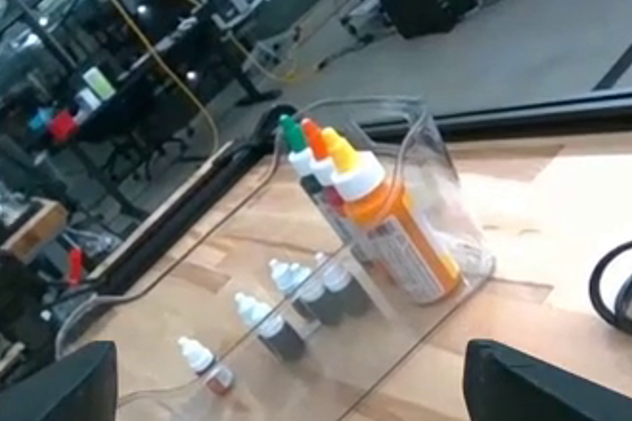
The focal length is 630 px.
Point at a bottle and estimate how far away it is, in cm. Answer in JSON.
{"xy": [412, 255], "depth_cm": 35.5}
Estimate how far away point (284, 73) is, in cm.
510.2
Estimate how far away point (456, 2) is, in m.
3.390
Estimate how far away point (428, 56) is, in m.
3.331
